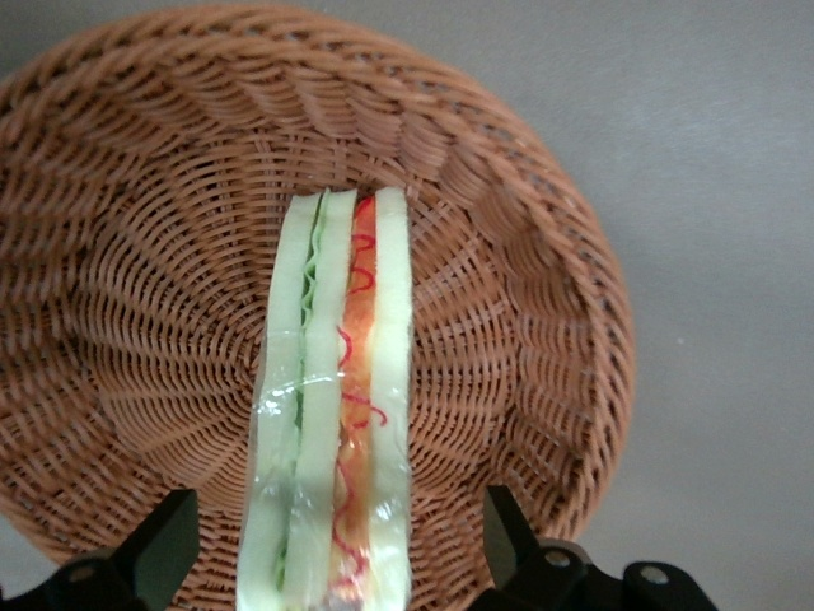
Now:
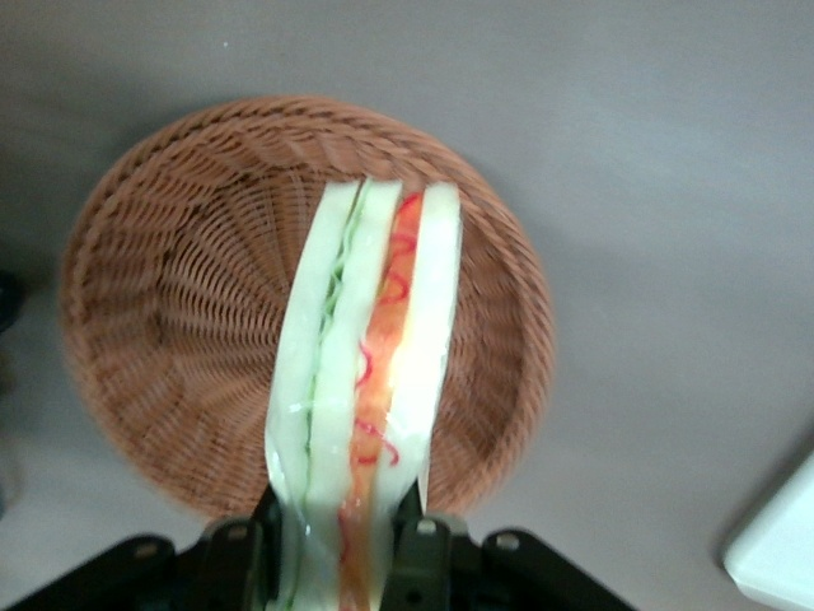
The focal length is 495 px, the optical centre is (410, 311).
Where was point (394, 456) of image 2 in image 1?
moved
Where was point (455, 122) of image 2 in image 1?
[496, 67]
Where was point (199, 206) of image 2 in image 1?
[124, 184]
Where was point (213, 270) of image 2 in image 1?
[146, 276]
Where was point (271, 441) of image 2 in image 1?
moved
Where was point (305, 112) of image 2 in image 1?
[266, 32]
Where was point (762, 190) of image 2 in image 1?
out of view
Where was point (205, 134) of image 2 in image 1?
[106, 65]
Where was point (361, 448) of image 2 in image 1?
moved
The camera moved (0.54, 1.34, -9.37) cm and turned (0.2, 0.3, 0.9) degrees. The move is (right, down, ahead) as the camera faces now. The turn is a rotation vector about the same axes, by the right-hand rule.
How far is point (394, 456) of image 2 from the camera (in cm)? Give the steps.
In image 1: it moved, so can't triangulate
Estimated depth ~ 12.9 cm
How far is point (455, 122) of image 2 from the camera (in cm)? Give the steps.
In image 1: (496, 67)
Lens distortion: small
With the camera's turn undone = (496, 67) rotated by (-0.2, -0.3, -0.9) degrees = (489, 68)
Disparity in y = 68 - 122 = -54 px
Pixels from centre = 68 - 311 = -243 px
Depth = (focal length * move down - pixels from centre * move ahead) / disparity = (495 * 1.34 - (-243) * (-9.37)) / (-54) = (663.3 - 2276.91) / (-54) = -1613.61 / (-54) = 29.9 cm
